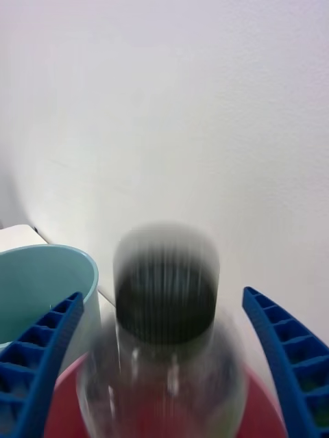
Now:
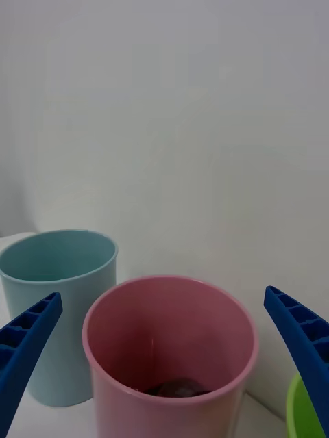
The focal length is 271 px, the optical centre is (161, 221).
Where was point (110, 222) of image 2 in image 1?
[100, 225]
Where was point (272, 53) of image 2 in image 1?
out of view
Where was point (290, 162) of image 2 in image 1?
out of view
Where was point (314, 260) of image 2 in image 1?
out of view
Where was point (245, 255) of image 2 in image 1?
[271, 291]
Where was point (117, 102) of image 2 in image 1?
[97, 73]
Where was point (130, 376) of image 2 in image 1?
out of view
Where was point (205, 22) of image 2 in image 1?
out of view
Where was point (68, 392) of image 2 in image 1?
out of view
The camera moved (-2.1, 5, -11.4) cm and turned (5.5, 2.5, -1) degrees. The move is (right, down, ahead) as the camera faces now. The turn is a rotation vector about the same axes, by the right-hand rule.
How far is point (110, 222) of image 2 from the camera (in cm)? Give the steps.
In image 1: (100, 225)
Lens distortion: small
Without the rotation = (100, 225) rotated by (-5.5, -2.5, 1) degrees = (87, 250)
Shift in y = 250 - 222 = 28 px
Pixels from centre = 250 - 221 = 29 px
Depth = (focal length × move down - pixels from centre × move ahead) / shift = (271 × 5 - 29 × (-11.4)) / 28 = (1355 - (-330.6)) / 28 = 1685.6 / 28 = 60.2 cm
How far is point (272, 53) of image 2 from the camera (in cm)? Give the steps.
In image 1: out of view, so can't triangulate
Depth ≈ 30.0 cm
